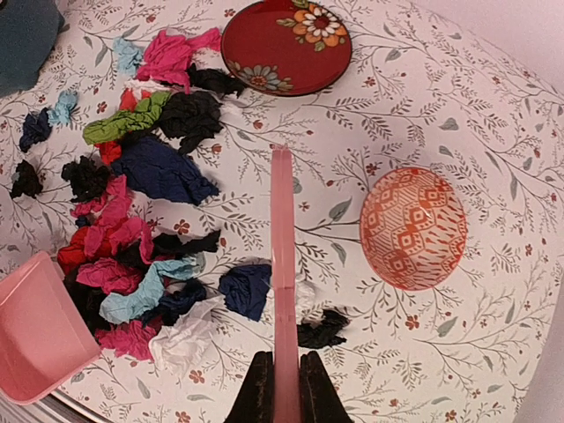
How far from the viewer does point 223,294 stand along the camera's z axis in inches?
11.63

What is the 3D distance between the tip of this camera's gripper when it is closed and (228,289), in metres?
0.21

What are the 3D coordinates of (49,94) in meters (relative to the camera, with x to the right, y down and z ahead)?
(-0.343, -0.170, 0.327)

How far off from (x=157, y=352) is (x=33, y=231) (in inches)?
9.74

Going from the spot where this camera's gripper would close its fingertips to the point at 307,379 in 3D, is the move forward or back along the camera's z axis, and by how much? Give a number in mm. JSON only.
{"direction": "back", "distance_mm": 20}

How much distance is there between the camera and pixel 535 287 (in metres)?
0.31

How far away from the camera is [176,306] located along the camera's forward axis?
0.913ft

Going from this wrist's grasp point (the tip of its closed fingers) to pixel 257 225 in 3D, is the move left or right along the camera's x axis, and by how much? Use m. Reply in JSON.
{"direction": "left", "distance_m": 0.028}

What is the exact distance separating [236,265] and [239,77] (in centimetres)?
20.6

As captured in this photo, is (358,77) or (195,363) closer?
(195,363)

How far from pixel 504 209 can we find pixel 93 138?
515 millimetres

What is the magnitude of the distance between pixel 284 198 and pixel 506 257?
0.35m

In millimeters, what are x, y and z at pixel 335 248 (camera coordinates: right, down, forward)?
(55, 40, 313)

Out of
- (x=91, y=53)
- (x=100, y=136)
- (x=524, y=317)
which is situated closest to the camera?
(x=100, y=136)

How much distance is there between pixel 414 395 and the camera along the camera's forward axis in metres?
0.29

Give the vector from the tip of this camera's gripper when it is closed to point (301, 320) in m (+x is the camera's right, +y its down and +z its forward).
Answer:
(0.018, 0.064, 0.210)

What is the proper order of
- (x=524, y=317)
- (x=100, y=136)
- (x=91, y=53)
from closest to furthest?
1. (x=100, y=136)
2. (x=524, y=317)
3. (x=91, y=53)

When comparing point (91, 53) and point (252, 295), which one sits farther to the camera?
point (91, 53)

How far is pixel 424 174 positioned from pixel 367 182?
0.223 feet

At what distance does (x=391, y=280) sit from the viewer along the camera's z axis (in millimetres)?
260

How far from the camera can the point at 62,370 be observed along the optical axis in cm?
20.3

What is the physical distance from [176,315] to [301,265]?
0.461ft

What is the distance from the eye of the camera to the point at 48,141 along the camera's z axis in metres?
0.32

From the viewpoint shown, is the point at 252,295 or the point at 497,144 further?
the point at 497,144

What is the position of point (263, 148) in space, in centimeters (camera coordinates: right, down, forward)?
(-2.2, -6.7, 32.3)

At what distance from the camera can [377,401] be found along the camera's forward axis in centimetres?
29.3

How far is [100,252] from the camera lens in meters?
0.29
